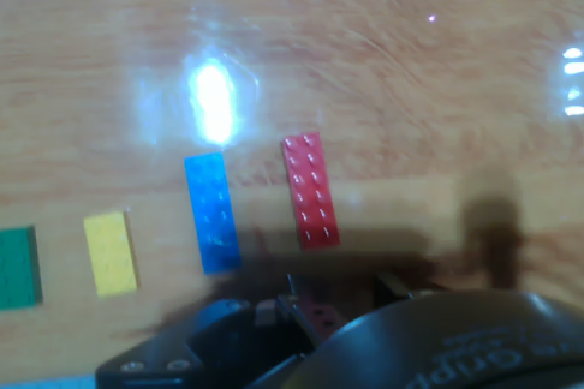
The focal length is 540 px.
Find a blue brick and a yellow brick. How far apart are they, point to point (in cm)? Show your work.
Blue brick: pixel (206, 171), depth ≈ 22.7 cm
Yellow brick: pixel (112, 268), depth ≈ 22.4 cm
Gap in the image plane ≈ 5.6 cm
Depth gap = 22.7 − 22.4 = 0.3 cm
Total distance = √(gap in the image plane² + depth gap²) = √(5.6² + 0.3²) = 5.6 cm
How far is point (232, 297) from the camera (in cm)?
23.6
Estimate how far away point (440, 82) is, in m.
0.241
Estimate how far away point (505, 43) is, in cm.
24.2
